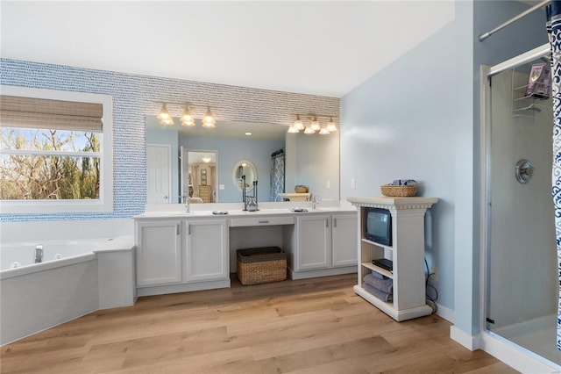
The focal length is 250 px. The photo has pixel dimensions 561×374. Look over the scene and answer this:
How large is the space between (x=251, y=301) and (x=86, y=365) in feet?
4.20

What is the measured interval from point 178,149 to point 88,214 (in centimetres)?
123

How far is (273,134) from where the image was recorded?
3453 mm

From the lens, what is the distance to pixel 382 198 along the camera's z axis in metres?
2.18

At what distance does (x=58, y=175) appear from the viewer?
9.47 feet

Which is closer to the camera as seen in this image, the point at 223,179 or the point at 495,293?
the point at 495,293

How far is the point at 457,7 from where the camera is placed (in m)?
1.78

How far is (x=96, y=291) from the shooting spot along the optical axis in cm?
229

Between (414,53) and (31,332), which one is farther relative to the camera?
(414,53)

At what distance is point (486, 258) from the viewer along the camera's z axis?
172 centimetres

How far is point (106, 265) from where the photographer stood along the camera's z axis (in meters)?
2.32

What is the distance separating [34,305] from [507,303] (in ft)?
11.7

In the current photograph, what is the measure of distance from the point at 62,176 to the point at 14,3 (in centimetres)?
171

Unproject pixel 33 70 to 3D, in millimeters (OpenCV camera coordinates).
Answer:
(-2652, -1248, 2688)

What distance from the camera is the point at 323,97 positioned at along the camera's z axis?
368cm

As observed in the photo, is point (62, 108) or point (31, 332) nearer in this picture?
point (31, 332)

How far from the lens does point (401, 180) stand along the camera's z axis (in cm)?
245

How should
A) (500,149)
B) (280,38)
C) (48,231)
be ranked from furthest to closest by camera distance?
(48,231) → (280,38) → (500,149)

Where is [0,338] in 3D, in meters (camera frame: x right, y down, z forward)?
(-1.97, 1.07, 1.76)

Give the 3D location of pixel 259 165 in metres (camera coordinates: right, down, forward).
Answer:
(-0.29, -0.29, 3.35)

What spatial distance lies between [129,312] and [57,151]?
2050mm

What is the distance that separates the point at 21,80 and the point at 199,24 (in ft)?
7.14

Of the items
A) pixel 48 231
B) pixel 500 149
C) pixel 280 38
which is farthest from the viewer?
pixel 48 231
